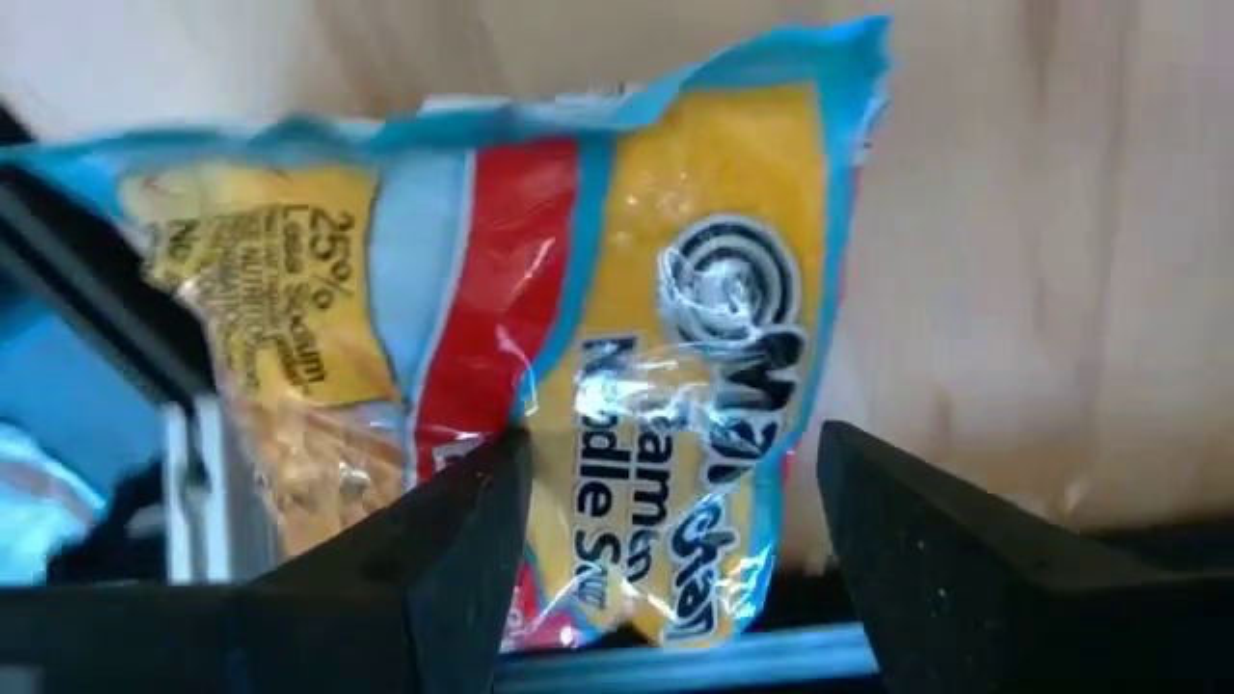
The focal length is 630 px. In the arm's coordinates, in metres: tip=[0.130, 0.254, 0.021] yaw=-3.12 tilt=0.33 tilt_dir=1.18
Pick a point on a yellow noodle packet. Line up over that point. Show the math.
Yellow noodle packet: at (577, 367)
Going straight down, the gripper lands at: (677, 454)
Offset right in the image ≈ -0.015 m
Offset up in the image ≈ 0.024 m
Image right, in the arm's axes = (cos(yaw), sin(yaw)) = (cos(-3.12), sin(-3.12)) = (-1.000, -0.022)
Image up, in the arm's axes = (-sin(yaw), cos(yaw)) = (0.022, -1.000)
Move = offset right × image right + offset up × image up = -0.015 × (-1.000, -0.022) + 0.024 × (0.022, -1.000) = (0.016, -0.024) m
Goal = tip + move = (0.130, 0.254) + (0.016, -0.024) = (0.146, 0.230) m
Length of the move = √(0.016² + (-0.024)²) = 0.029 m
Already lined up (within 0.02 m)? 0.029 ≥ 0.02, so no
